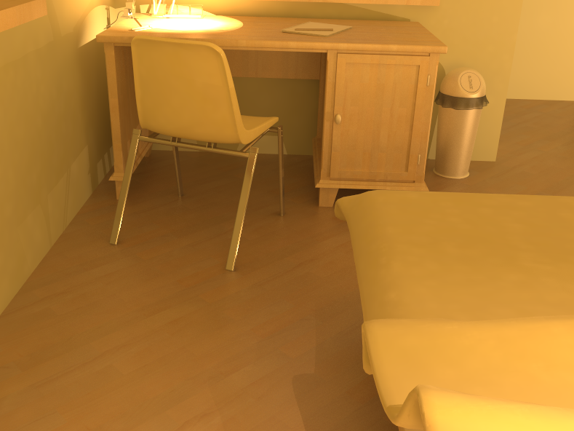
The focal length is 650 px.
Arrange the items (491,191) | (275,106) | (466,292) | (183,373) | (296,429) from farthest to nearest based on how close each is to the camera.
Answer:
(275,106), (491,191), (183,373), (296,429), (466,292)

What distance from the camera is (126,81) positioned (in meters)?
2.80

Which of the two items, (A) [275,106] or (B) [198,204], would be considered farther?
(A) [275,106]

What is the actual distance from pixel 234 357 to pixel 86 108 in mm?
1461

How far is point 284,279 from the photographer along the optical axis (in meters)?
2.28

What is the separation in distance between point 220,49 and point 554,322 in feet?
4.51

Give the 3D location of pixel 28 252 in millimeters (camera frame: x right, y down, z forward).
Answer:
(-893, 129, 2228)

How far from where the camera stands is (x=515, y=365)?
1.17 meters

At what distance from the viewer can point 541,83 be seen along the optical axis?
15.4 feet

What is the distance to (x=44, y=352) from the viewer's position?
1.86 meters

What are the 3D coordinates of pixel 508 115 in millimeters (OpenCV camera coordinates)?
(1491, -672, 4335)

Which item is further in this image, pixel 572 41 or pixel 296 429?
pixel 572 41

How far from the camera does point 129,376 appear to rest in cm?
178

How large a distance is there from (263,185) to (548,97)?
273cm

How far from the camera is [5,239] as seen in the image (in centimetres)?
204

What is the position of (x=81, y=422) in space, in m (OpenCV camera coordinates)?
(-0.51, 0.52, 1.61)

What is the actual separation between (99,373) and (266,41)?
1.43 meters

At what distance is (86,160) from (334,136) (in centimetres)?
109

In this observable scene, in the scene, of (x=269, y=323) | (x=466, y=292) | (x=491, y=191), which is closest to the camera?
(x=466, y=292)

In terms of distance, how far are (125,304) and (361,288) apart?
902 millimetres

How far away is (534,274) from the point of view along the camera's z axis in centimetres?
150

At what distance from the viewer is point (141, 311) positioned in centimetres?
206

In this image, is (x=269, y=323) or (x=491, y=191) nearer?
(x=269, y=323)
